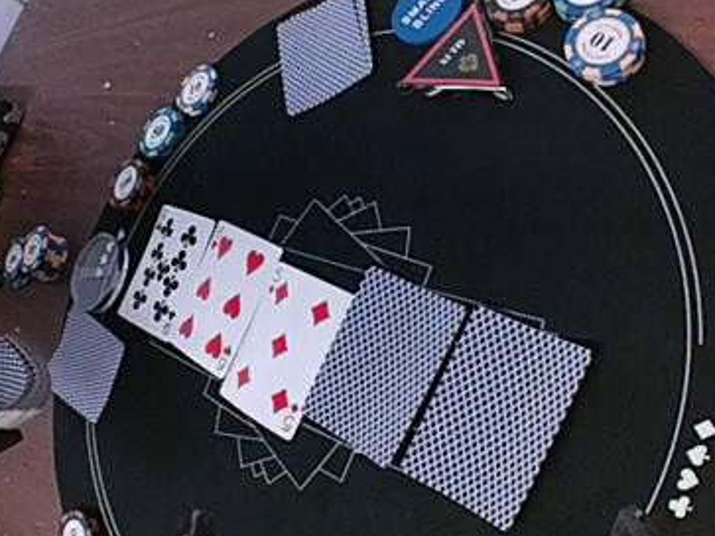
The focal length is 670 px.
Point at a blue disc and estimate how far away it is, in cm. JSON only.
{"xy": [430, 6], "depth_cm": 39.3}
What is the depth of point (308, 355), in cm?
33.9
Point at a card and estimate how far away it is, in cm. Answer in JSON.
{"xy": [304, 310], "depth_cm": 35.2}
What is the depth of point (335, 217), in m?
0.37
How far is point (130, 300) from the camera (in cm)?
43.1
